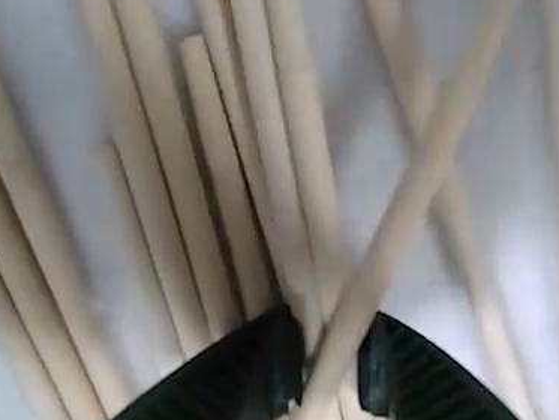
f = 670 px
point (x=150, y=5) further than 17 cm from cam
Reply YES or NO.
=> NO
point (x=24, y=299) further than 9 cm from cam
Reply YES or NO.
=> YES
Quick check: how far is point (x=463, y=17) from point (x=289, y=104), in cm? Just the number.
=> 3.4
Say how far point (x=150, y=5) is from point (x=544, y=267). Answer in cm. Just the number.
=> 8.8
How far is point (x=227, y=414) to point (x=24, y=299), in cm? Just the number.
=> 5.0
How far is point (x=463, y=17) from me, looking through this camera, in cm? Just the number.
=> 11.5
